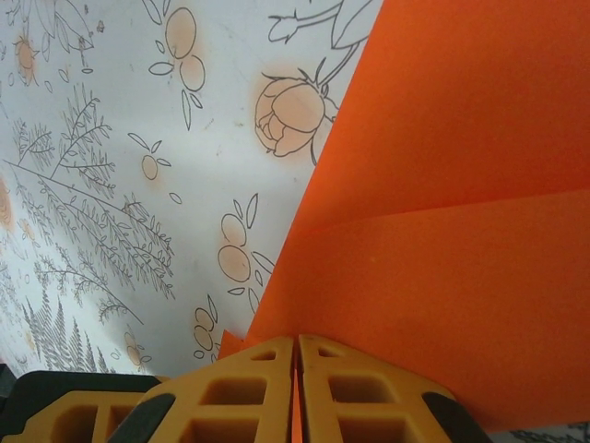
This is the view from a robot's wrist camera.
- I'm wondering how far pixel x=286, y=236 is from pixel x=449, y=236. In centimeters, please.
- ~3.9 centimeters
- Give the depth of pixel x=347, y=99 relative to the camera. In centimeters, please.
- ~6.7 centimeters
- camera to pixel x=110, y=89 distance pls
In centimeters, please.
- ~11.7 centimeters
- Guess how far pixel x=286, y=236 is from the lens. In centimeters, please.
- ~8.8 centimeters
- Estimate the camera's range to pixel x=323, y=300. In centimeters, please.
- ~8.2 centimeters
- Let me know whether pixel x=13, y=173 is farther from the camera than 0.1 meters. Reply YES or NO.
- YES
